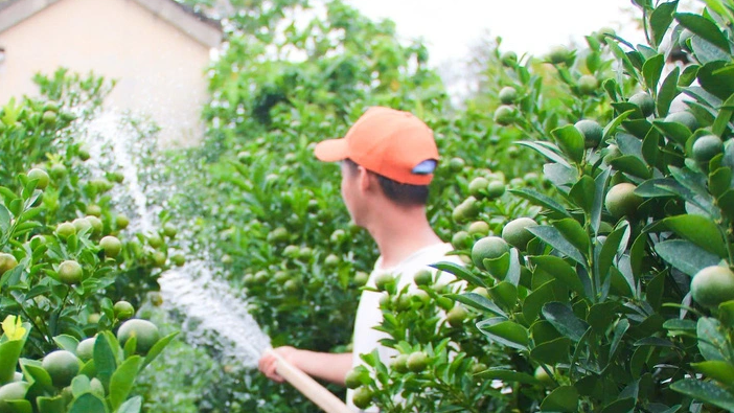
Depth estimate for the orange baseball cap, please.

Roughly 311cm.

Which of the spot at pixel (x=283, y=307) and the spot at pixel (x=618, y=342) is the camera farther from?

The more distant is the spot at pixel (x=283, y=307).

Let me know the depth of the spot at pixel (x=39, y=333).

Roughly 228cm.

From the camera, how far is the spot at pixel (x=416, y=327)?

Somewhere near 260cm.

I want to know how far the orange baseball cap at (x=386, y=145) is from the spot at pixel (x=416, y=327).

That's roughly 66cm.

